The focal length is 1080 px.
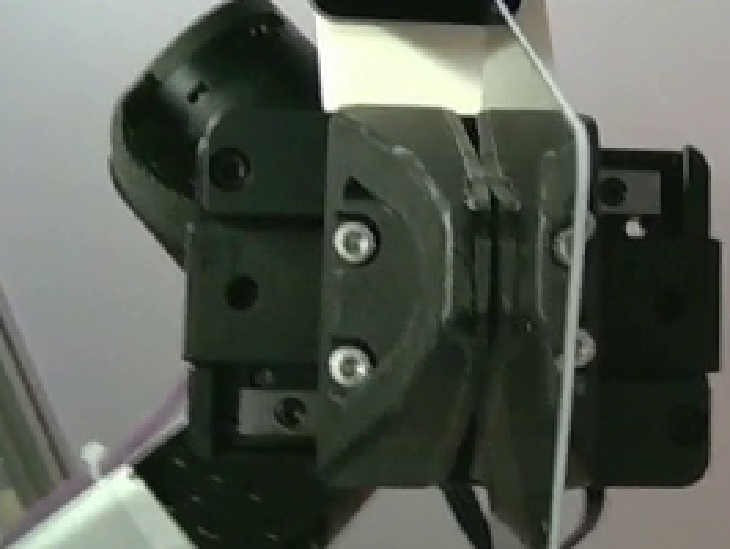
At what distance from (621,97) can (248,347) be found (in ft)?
1.486

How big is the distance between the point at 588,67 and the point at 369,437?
0.478 m

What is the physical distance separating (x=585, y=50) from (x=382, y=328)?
0.465 meters

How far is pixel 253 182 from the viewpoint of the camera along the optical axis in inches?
7.83

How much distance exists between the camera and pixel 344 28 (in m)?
0.214

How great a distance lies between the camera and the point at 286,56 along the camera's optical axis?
0.284 meters

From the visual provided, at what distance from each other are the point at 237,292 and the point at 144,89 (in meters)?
0.098

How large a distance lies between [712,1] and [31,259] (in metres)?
0.436

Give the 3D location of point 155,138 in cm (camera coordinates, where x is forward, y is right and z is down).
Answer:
(28.8, -5.4, -3.6)

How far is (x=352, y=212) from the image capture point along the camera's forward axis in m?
0.177

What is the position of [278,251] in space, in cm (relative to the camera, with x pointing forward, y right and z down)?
(20.4, -1.6, -0.4)

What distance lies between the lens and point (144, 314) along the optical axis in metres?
0.694

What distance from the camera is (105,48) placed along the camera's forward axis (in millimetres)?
635

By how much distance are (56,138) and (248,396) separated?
487 mm

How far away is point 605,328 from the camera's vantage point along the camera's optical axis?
0.673 ft

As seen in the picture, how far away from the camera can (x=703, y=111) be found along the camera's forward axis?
1.990ft

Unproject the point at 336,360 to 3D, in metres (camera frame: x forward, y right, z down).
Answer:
(0.177, -0.004, 0.014)

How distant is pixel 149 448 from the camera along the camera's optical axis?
0.339 metres
